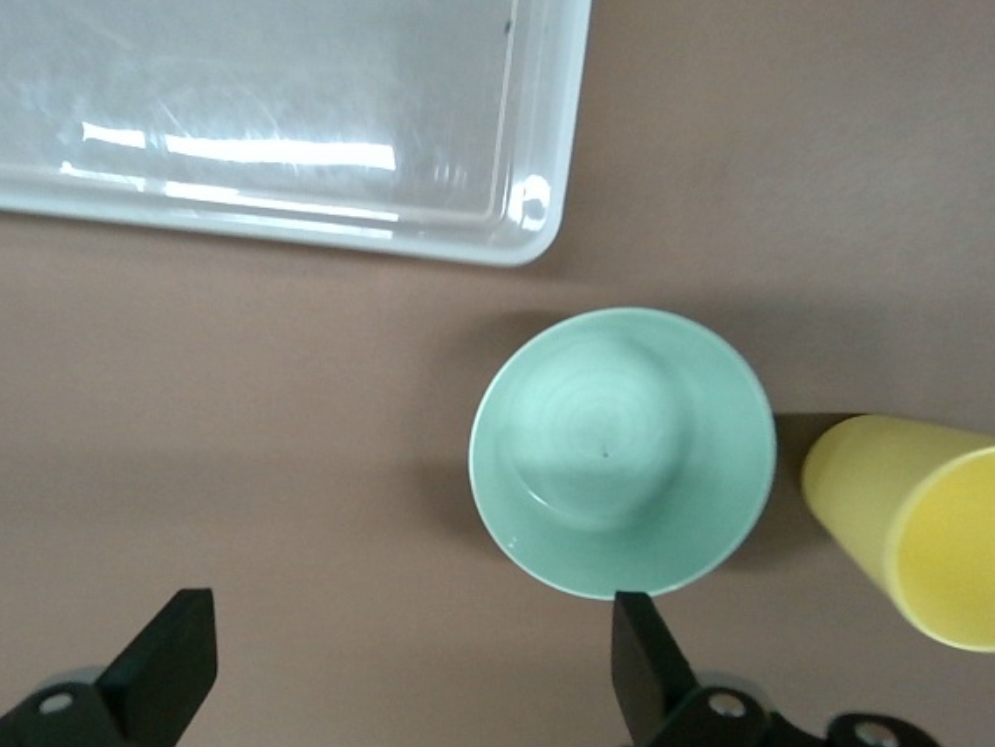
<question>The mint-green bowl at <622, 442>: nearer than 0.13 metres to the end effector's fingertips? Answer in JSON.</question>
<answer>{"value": false}</answer>
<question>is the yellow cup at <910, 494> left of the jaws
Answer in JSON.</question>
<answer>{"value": false}</answer>
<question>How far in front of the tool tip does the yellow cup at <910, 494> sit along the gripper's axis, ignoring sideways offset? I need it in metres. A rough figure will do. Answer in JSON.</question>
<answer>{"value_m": 0.07}</answer>
